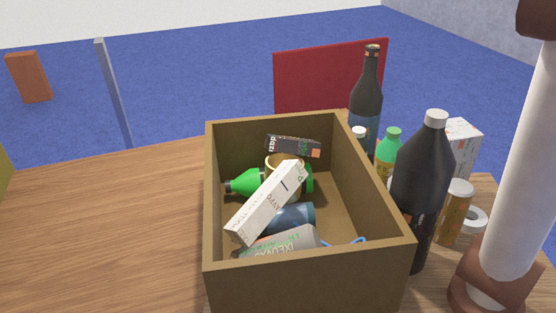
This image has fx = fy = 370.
The depth of the can at column 454, row 212 is 0.67 m.
The depth of the spot at pixel column 504, row 140 is 2.48 m.
The depth of the spot at pixel column 376, row 242 is 0.52 m.
The depth of the bottle at column 367, row 100 is 0.83 m.
The depth of the spot at pixel column 334, row 250 is 0.51 m.
The depth of the box at column 292, row 145 is 0.75 m.
Checking the spot at pixel column 313, row 189 against the spot at pixel column 370, row 192, the one with less depth is the spot at pixel column 370, row 192.
The spot at pixel column 393, row 164 is at a depth of 0.80 m.
